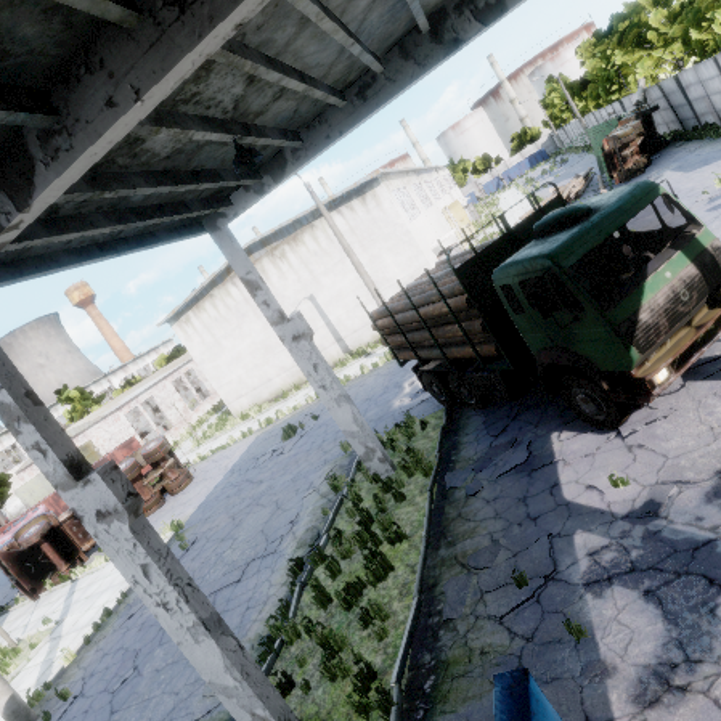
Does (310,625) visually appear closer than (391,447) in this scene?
Yes

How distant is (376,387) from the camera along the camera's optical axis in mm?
21921

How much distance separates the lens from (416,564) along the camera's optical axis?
9.68 meters

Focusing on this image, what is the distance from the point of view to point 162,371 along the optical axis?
48.8 m

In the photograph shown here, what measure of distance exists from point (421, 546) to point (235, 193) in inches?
342

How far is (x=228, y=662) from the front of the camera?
22.6ft

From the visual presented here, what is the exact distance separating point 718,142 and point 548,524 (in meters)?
26.5

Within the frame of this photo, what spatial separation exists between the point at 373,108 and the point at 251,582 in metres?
11.3

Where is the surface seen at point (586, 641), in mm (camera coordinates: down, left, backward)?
(3366, -2722, -6431)

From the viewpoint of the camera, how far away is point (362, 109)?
1055cm

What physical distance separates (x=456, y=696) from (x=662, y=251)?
7335 mm

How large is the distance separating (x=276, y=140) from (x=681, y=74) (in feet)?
102

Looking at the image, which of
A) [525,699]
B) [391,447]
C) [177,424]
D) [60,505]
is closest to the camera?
[525,699]

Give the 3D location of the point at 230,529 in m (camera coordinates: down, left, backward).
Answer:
(5.44, 4.26, -17.02)

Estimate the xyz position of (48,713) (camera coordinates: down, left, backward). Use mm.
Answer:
(8364, 7428, -12637)

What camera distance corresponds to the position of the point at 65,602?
67.1 ft

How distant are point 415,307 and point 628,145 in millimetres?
25683

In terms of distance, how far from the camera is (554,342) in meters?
9.37

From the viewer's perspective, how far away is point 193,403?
1855 inches

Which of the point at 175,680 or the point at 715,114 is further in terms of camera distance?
the point at 715,114

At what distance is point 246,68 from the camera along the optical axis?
20.5 feet

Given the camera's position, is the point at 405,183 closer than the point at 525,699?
No

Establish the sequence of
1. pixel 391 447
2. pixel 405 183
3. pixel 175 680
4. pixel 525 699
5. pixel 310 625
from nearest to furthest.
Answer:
pixel 525 699, pixel 310 625, pixel 175 680, pixel 391 447, pixel 405 183
